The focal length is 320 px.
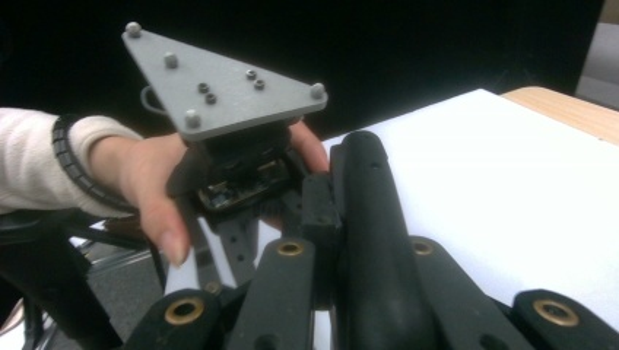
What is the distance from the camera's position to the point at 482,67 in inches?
53.51

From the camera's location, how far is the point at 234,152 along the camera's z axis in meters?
0.136

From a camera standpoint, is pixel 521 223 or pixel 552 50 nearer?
pixel 521 223

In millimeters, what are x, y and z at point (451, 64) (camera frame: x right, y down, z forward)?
(584, -455, 1298)

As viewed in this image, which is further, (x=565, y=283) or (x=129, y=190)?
(x=565, y=283)

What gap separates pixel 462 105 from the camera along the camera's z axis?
47.7 cm

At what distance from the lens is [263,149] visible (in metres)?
0.143

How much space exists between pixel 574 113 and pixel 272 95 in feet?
1.569

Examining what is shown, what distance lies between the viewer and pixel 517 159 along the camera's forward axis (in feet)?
1.157

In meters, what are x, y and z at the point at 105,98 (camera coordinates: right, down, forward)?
(-0.552, -0.209, 0.855)

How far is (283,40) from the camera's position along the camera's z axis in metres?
1.015

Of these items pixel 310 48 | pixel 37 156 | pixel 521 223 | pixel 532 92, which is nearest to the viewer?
pixel 37 156

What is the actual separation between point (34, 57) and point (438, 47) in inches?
50.49

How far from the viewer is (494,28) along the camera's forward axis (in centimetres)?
128.3

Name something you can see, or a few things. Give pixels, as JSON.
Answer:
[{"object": "rounded black bar", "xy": [370, 241]}]

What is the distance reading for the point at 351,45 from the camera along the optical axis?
1111 millimetres

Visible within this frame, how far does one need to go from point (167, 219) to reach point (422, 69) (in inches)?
51.35

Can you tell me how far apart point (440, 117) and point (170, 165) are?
40.2 cm
